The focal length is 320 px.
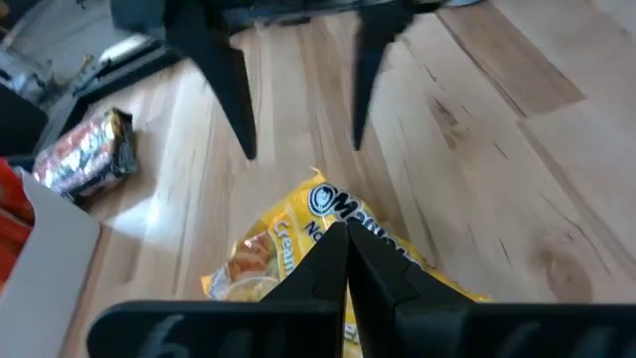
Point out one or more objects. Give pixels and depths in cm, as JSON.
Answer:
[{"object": "yellow packet", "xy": [297, 248], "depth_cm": 18.8}]

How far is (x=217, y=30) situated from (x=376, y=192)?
14.0 cm

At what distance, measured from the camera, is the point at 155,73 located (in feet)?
1.580

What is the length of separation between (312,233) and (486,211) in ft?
0.339

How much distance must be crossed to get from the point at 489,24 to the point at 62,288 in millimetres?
423

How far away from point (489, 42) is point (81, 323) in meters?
0.405

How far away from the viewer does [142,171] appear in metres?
0.349

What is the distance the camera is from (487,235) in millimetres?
181

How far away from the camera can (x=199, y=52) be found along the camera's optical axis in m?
0.168

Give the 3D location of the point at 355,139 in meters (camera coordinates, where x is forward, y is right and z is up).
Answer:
(0.193, 0.021, 0.025)

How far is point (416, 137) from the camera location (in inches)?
9.32

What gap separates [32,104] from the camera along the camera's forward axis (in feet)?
9.440

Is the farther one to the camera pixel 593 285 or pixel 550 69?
pixel 550 69

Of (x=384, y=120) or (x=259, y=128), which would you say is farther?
(x=259, y=128)

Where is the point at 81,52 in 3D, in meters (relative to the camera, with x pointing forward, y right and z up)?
(3.624, -2.709, 1.472)

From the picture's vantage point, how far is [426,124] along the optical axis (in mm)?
240

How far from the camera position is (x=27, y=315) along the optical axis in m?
0.234

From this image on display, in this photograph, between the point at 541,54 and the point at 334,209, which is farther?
the point at 541,54
